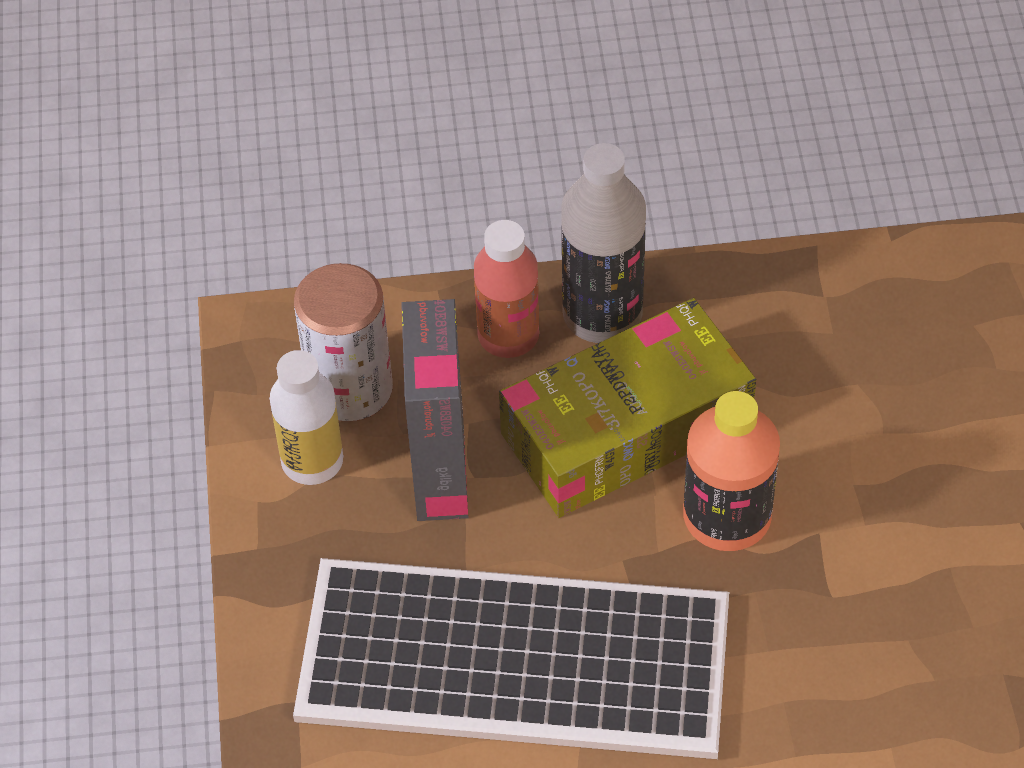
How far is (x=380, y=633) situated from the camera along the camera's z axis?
6.004 feet

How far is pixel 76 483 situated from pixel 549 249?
2.191 ft

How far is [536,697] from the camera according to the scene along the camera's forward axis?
1798 millimetres

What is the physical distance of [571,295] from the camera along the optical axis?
1960mm

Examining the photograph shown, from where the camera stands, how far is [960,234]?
204.5cm

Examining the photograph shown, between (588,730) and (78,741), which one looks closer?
(588,730)

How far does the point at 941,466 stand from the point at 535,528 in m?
0.311

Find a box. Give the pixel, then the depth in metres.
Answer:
(434, 409), 1.781 metres

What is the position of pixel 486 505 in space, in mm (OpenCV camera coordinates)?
(-19, 91, 1910)

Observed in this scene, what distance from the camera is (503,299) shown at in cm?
192.3

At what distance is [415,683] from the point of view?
1.810 meters

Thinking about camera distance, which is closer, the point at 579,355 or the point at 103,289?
the point at 579,355

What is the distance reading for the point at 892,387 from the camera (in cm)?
196.2

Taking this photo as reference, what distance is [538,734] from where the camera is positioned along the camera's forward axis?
178.5 cm

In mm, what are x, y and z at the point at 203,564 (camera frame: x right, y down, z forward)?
(-363, 212, 2987)

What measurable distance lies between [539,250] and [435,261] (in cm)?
13.3

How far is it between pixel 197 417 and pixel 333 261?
0.284 metres
